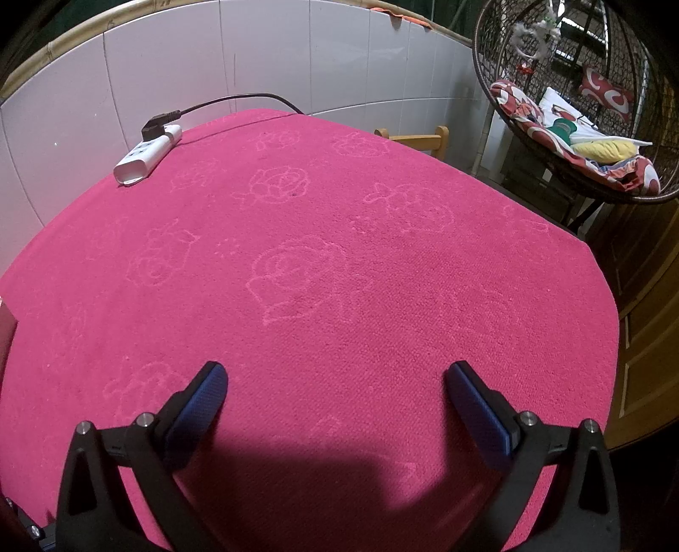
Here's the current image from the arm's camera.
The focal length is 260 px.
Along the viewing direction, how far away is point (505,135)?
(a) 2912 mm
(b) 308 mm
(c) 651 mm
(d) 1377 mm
(d) 1377 mm

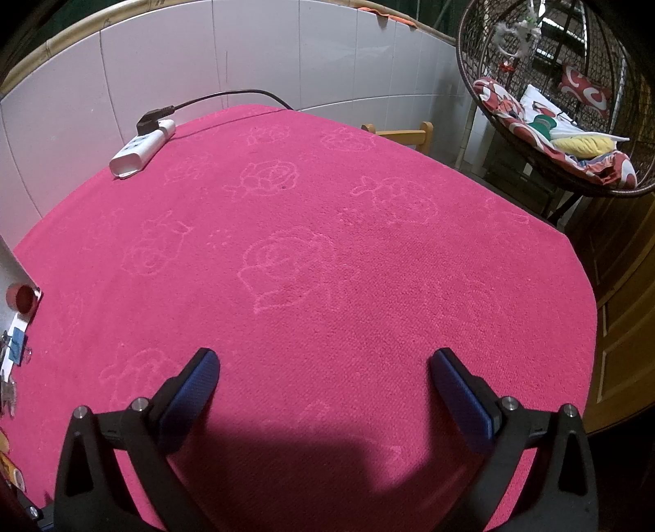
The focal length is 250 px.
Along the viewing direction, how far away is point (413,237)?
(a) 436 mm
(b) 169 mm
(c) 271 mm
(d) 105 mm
(b) 169 mm

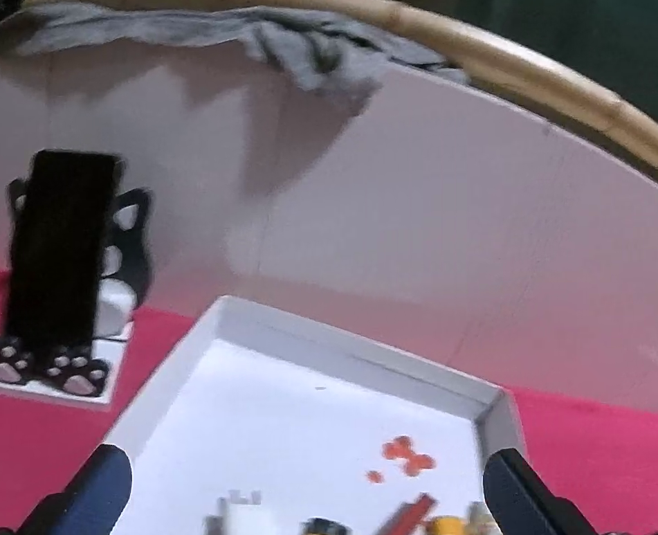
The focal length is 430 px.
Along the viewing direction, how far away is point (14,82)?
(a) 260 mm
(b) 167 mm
(a) 260 mm

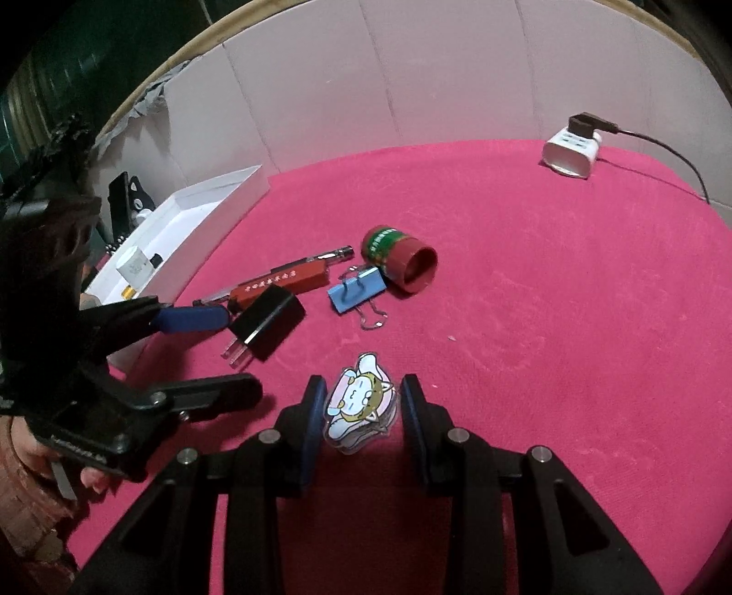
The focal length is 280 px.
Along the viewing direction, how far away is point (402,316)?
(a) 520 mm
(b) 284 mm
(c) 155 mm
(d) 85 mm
(c) 155 mm

